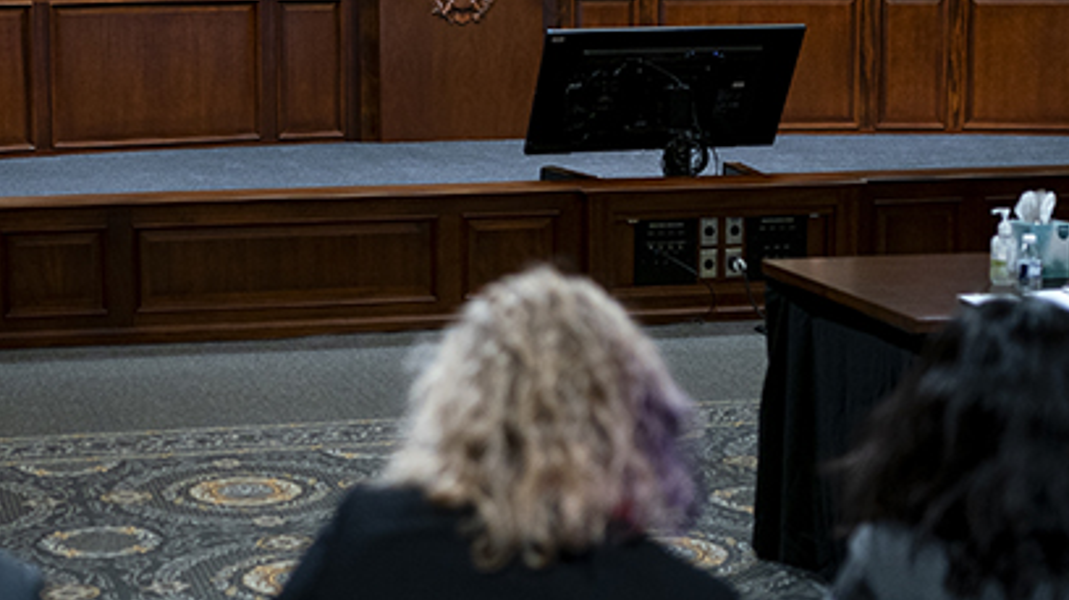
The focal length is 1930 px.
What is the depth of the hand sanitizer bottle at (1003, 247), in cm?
454.7
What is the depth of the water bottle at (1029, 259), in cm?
451.6
